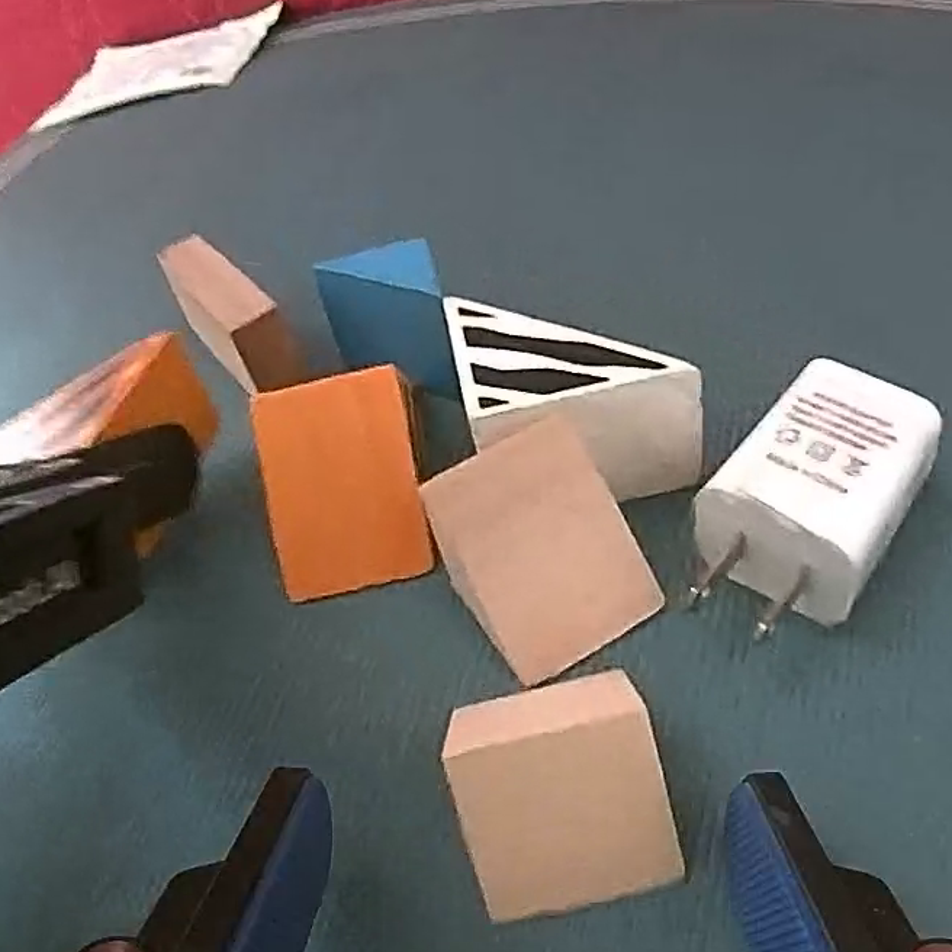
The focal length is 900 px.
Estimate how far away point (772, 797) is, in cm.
10.6
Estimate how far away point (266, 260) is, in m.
0.269
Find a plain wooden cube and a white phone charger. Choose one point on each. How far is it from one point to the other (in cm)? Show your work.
Plain wooden cube: pixel (565, 814), depth ≈ 12.4 cm
White phone charger: pixel (826, 488), depth ≈ 14.3 cm
Gap across the image ≈ 6.5 cm
Depth gap = 14.3 − 12.4 = 1.9 cm
Straight-line distance = √(gap across the image² + depth gap²) = √(6.5² + 1.9²) = 6.8 cm
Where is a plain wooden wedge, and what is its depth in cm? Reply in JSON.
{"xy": [543, 546], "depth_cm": 15.6}
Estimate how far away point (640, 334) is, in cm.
21.3
